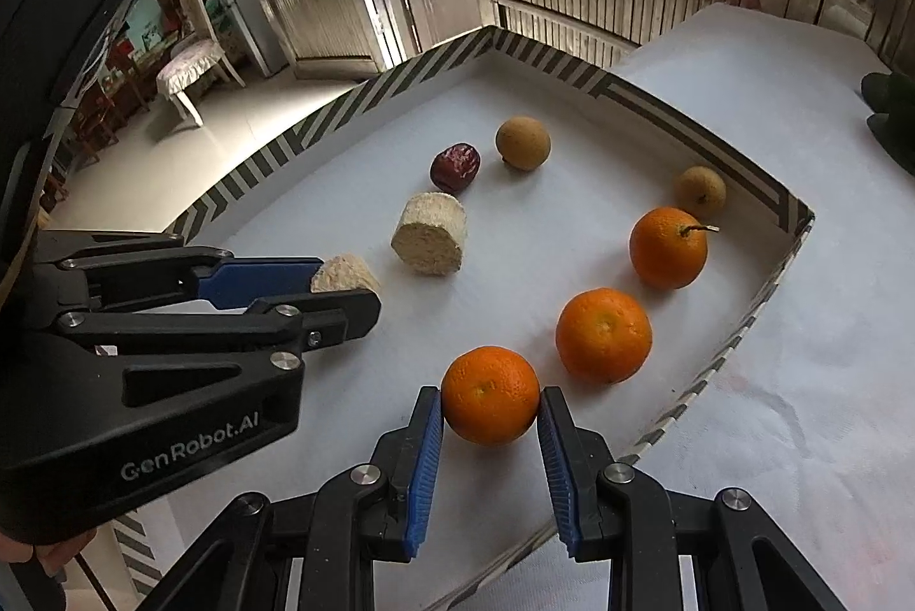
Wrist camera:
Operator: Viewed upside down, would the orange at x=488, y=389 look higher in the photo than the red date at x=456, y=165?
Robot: Yes
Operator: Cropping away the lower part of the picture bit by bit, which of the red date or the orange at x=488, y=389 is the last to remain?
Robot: The red date
